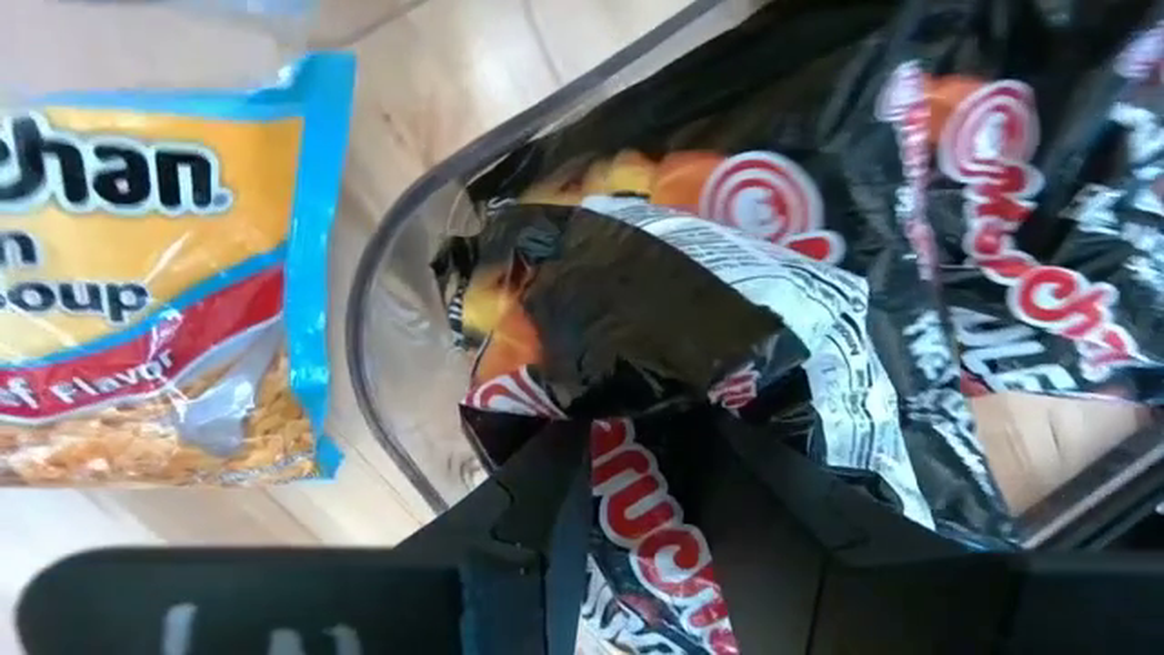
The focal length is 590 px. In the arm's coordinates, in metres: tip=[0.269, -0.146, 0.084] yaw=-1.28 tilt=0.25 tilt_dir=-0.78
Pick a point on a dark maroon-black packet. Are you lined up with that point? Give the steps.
Dark maroon-black packet: pixel (639, 312)
Spot straight below the gripper: (648, 433)
Error right in the image: about -0.004 m
Error up in the image: about 0.024 m
Image right, in the arm's axes = (cos(yaw), sin(yaw)) = (cos(-1.28), sin(-1.28)) = (0.287, -0.958)
Image up, in the arm's axes = (-sin(yaw), cos(yaw)) = (0.958, 0.287)
Move = error right * image right + error up * image up = -0.004 * (0.287, -0.958) + 0.024 * (0.958, 0.287) = (0.022, 0.011) m
Goal = tip + move = (0.269, -0.146) + (0.022, 0.011) = (0.291, -0.135) m
Distance to move = sqrt(0.022^2 + 0.011^2) = 0.025 m
Lined up (within 0.02 m)? 0.025 >= 0.02, so no
